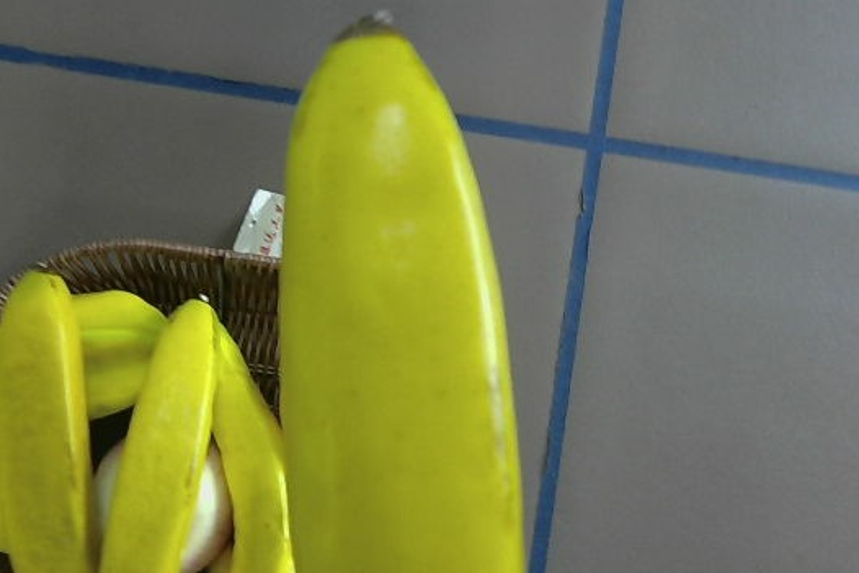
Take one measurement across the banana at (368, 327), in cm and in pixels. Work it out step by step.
Physical span ≈ 4.0 cm
Endpoints: (282, 336), (503, 315)
Span in the image = √((503 - 282)² + (336 - 315)²) = 222 px
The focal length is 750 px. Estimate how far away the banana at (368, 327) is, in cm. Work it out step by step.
Depth = focal length × physical span / span in the image = 750 × 4.0 / 222 = 13.5 cm
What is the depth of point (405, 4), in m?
0.47
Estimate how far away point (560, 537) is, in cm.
46.4
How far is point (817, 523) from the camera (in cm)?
46.8
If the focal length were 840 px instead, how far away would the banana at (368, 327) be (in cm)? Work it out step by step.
Depth = focal length × physical span / span in the image = 840 × 4.0 / 222 = 15.1 cm
